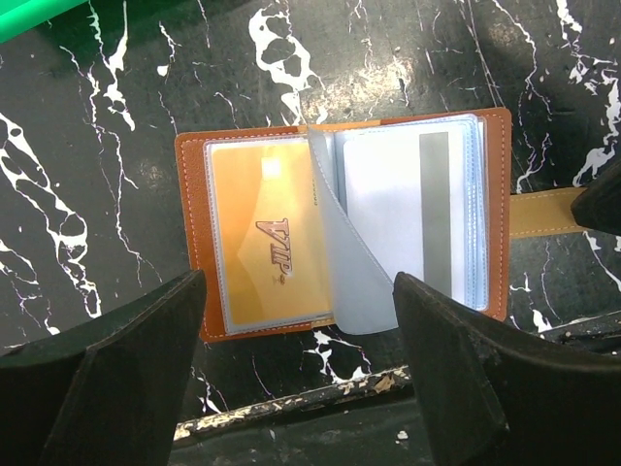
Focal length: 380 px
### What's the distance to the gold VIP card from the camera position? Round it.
0.18m

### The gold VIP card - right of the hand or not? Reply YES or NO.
NO

